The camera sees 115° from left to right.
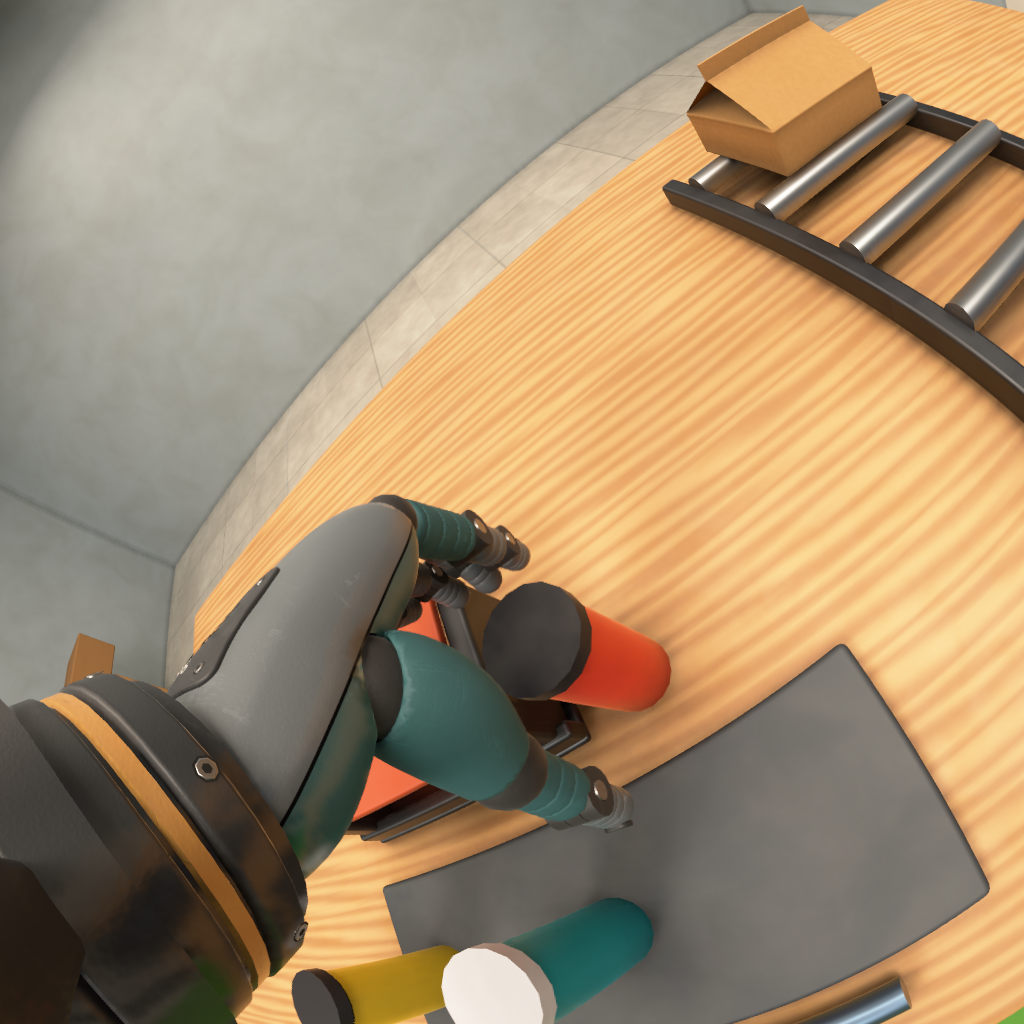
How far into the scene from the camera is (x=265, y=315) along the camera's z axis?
263.9 cm

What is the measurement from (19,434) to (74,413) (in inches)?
21.30

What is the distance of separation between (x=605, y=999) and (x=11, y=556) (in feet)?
13.52

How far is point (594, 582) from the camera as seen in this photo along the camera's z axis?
0.937ft

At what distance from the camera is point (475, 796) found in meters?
0.11

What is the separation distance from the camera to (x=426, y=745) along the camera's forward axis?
9.3 centimetres

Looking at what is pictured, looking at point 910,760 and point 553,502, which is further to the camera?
point 553,502

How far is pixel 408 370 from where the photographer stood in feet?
1.74

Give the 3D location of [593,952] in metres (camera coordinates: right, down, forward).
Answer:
(0.031, 0.167, 0.140)

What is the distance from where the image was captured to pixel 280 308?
2647 mm

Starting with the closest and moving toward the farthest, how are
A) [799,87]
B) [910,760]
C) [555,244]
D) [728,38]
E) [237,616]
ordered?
1. [237,616]
2. [910,760]
3. [799,87]
4. [555,244]
5. [728,38]

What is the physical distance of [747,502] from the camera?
24.6 centimetres

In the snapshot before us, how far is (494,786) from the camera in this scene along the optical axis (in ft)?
0.34

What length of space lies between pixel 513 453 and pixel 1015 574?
324 millimetres

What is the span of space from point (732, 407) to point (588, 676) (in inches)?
7.21

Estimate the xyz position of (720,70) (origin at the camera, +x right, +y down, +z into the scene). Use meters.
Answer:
(0.145, -0.306, 0.237)

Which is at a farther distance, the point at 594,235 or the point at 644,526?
the point at 594,235

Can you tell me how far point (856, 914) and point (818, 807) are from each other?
5.4 cm

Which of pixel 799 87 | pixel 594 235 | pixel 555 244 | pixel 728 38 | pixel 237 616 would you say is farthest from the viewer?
pixel 728 38

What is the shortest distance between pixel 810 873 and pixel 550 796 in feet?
0.46

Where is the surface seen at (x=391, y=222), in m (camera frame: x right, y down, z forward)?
(-0.690, -1.658, 2.533)

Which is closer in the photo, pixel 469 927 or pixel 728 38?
pixel 469 927

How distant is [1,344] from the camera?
190.2 cm
